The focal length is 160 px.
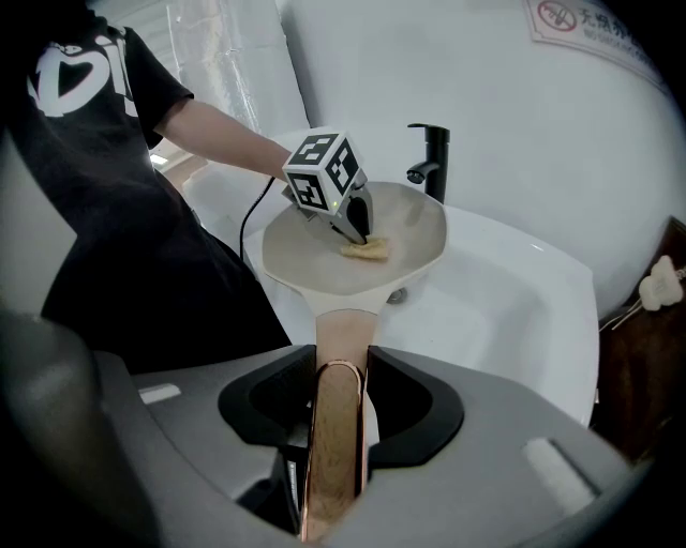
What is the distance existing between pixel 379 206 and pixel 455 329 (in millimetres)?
258

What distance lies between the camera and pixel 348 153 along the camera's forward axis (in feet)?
0.57

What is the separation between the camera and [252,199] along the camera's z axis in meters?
0.44

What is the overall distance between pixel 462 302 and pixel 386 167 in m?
0.42

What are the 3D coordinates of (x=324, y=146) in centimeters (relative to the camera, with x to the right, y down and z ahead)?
(-2.2, -14.6, 16.1)

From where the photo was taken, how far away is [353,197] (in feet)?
0.83

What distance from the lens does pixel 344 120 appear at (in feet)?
1.33

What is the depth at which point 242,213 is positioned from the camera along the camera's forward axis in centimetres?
44.0

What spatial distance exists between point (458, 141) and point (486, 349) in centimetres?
38.2

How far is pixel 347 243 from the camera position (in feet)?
1.02

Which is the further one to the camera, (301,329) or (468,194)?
(468,194)

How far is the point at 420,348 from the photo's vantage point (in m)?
0.18

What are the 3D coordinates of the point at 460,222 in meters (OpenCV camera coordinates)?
(0.245, -0.103, 0.289)

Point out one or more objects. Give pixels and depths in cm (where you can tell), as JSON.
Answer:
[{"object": "sponge", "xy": [367, 250], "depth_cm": 29.6}, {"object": "pan", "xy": [310, 268]}]

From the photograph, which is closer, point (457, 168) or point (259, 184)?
point (457, 168)

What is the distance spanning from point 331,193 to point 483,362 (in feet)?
0.88

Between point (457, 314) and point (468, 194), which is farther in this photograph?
point (468, 194)

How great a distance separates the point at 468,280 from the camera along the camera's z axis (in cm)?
20.7
